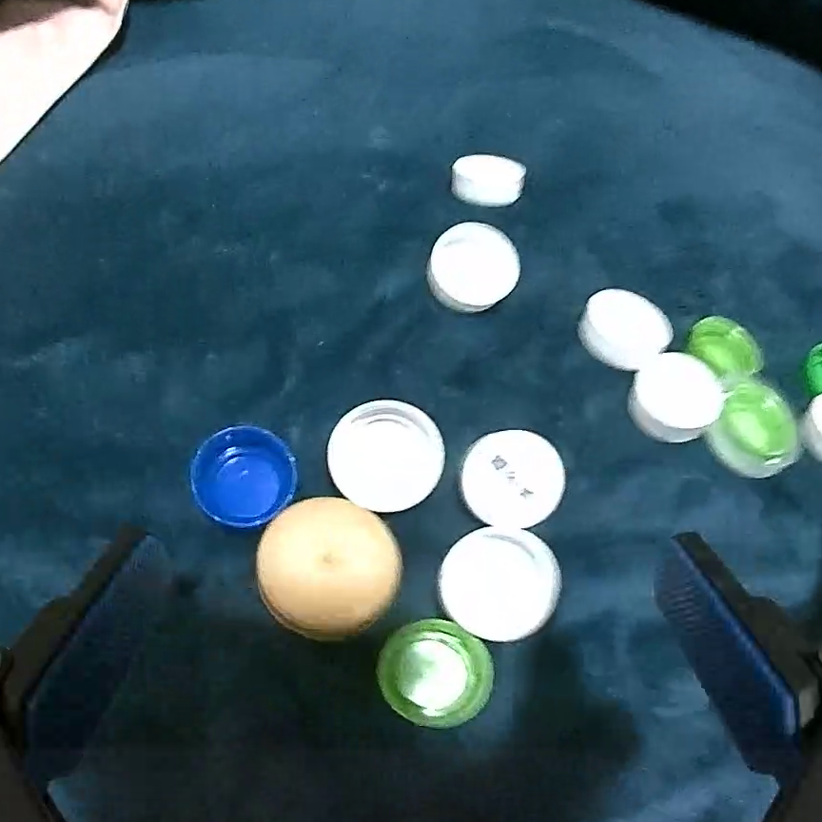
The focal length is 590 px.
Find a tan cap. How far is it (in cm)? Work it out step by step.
Location: (330, 579)
Endpoints: (260, 538), (395, 600)
Span in the image = sqrt((395 - 260)^2 + (600 - 538)^2) = 149 px
Actual span ≈ 3.9 cm
Distance from the camera = focal length * actual span / span in the image = 590 * 3.9 / 149 = 15.4 cm
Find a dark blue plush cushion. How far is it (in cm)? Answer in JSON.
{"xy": [278, 213], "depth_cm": 22.5}
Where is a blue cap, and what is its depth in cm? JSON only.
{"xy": [242, 477], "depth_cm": 16.3}
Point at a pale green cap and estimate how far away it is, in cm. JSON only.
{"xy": [435, 672], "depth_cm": 14.2}
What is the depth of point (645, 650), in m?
0.154
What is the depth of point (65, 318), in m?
0.187
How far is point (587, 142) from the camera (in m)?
0.283
